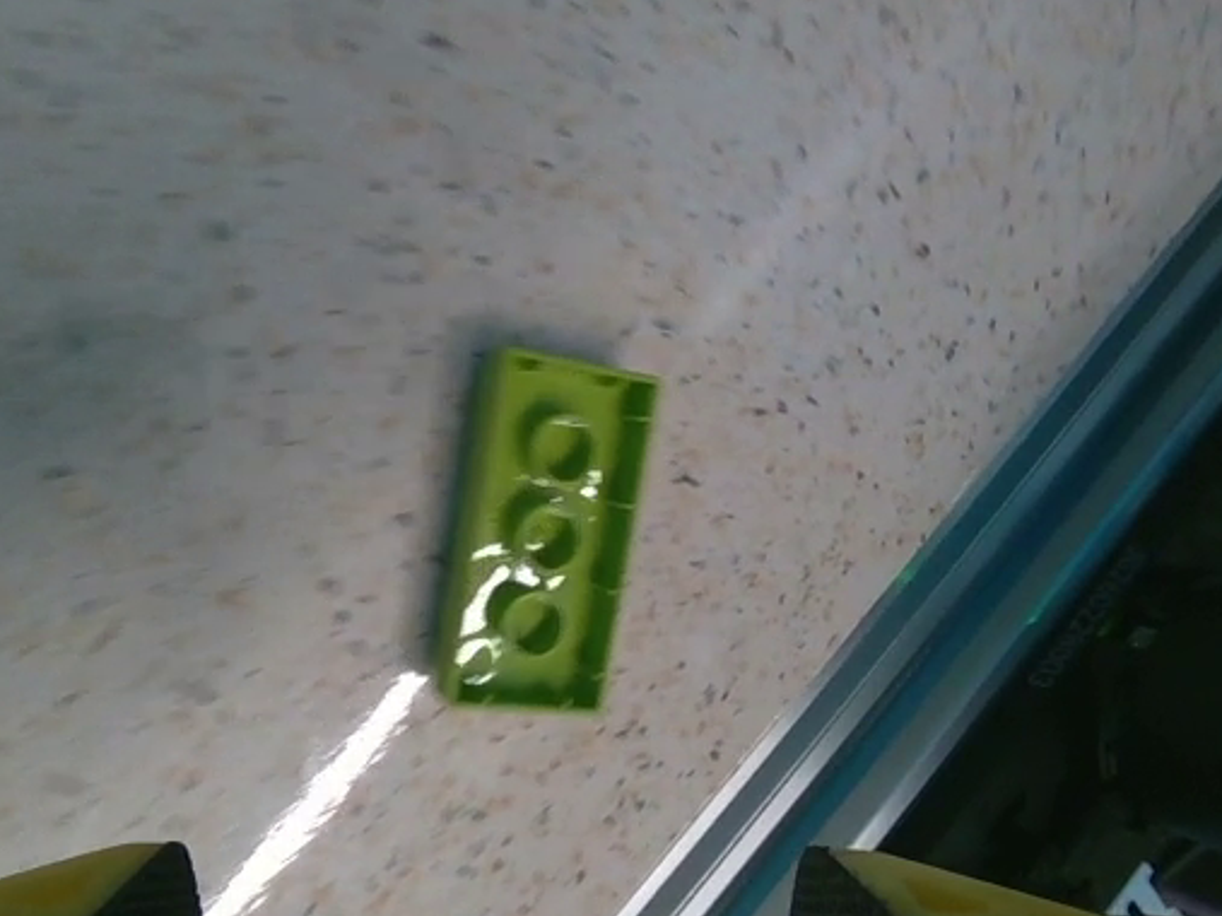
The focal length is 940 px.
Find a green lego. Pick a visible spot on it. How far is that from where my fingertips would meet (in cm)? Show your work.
Where the fingertips would meet: pixel (494, 895), depth ≈ 9.3 cm
Green lego: pixel (543, 533), depth ≈ 17.1 cm
Ahead = object depth - fingertip depth = 17.1 - 9.3 = 7.8 cm
Right of the fingertips ≈ 1.0 cm
Down from the fingertips ≈ -3.7 cm
Total distance = √(ahead² + right² + down²) = √(7.8² + 1.0² + (-3.7)²) = 8.7 cm
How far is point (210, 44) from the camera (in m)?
0.147
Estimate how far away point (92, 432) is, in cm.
15.0
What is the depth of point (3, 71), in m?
0.137
